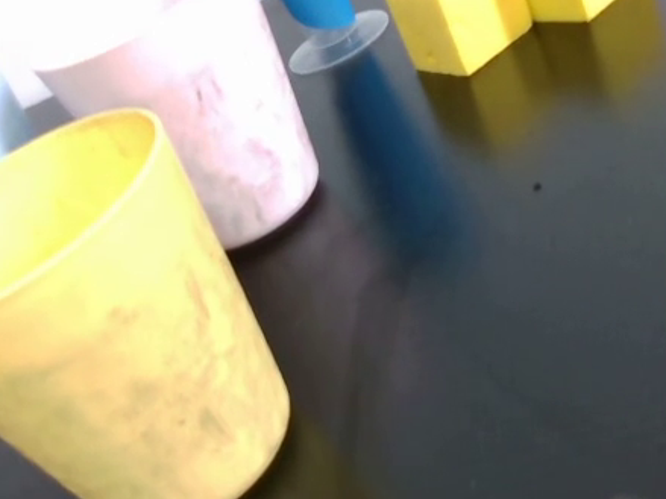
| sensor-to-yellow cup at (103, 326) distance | 7.3 inches. |
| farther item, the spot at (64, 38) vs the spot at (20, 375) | The spot at (64, 38). |
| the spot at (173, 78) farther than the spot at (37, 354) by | 4.3 inches. |
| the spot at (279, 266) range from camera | 12.1 inches. |
